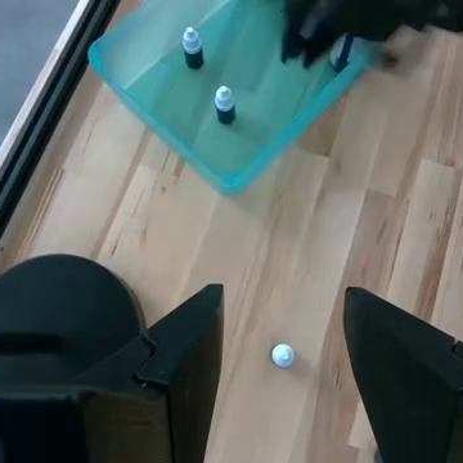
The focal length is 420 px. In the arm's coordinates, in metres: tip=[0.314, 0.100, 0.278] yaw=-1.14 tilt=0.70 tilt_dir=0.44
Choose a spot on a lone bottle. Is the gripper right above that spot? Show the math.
Lone bottle: pixel (282, 356)
Where the gripper would land: (270, 363)
Error right in the image ≈ 0.010 m
Error up in the image ≈ 0.004 m
Image right, in the arm's axes = (cos(yaw), sin(yaw)) = (cos(-1.14), sin(-1.14)) = (0.418, -0.909)
Image up, in the arm's axes = (-sin(yaw), cos(yaw)) = (0.909, 0.418)
Move = error right * image right + error up * image up = 0.010 * (0.418, -0.909) + 0.004 * (0.909, 0.418) = (0.008, -0.007) m
Goal = tip + move = (0.314, 0.100) + (0.008, -0.007) = (0.322, 0.093) m
Distance to move = sqrt(0.008^2 + (-0.007)^2) = 0.011 m
Lined up (within 0.02 m)? 0.011 < 0.02, so yes
